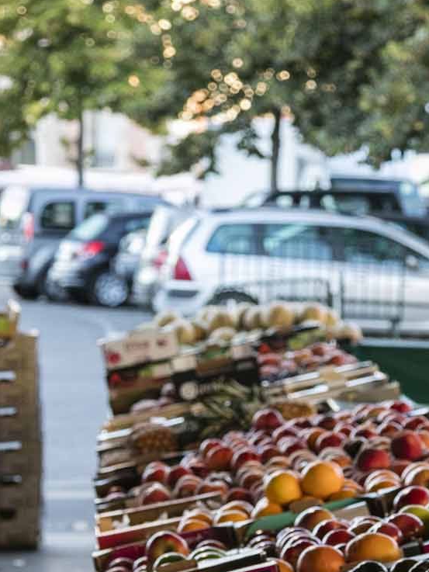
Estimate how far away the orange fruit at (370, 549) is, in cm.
505.1
